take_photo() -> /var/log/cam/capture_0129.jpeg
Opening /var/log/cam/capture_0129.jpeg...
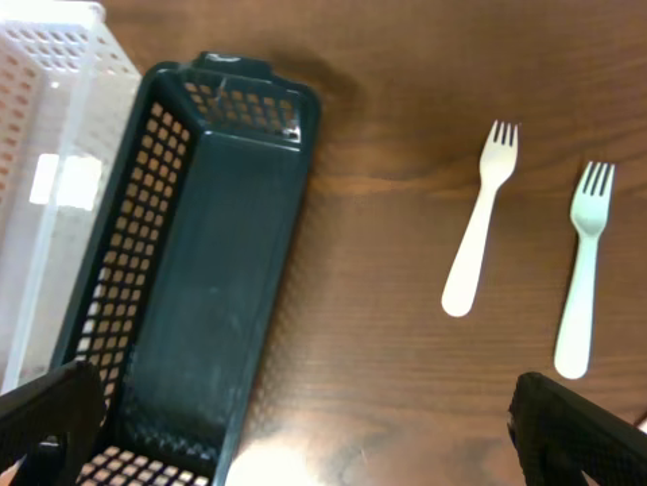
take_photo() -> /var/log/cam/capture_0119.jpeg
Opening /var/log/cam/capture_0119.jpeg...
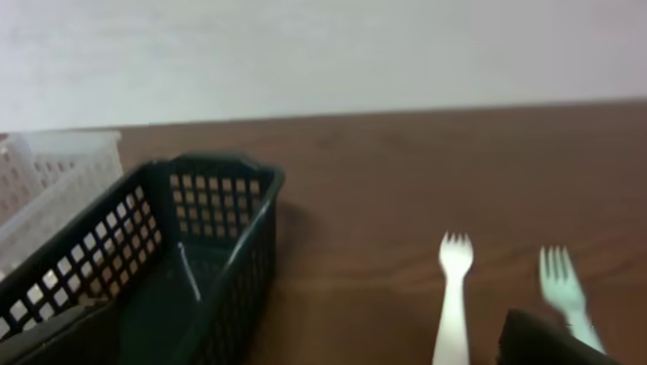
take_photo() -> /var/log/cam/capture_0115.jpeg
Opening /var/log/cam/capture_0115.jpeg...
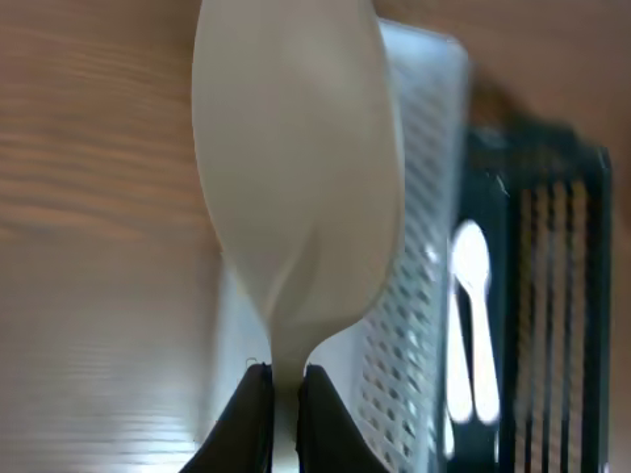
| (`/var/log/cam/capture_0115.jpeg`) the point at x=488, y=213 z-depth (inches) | 14.4 |
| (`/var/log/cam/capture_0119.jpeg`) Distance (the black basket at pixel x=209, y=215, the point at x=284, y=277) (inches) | 3.3 |
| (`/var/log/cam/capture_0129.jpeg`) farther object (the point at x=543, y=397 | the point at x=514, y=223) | point at x=514, y=223 |
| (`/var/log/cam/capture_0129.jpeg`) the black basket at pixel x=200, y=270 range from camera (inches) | 13.8 |
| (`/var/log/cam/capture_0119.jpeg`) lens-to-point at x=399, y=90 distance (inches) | 23.2 |
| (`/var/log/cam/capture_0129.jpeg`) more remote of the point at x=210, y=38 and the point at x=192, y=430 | point at x=210, y=38 |
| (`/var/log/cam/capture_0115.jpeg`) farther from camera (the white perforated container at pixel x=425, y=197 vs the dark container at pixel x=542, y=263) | dark container |
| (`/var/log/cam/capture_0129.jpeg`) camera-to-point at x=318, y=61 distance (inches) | 14.8 |
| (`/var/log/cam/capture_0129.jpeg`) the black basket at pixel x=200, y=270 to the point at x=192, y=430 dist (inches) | 4.8 |
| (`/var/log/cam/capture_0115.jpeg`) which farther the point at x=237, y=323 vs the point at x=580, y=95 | point at x=580, y=95 |
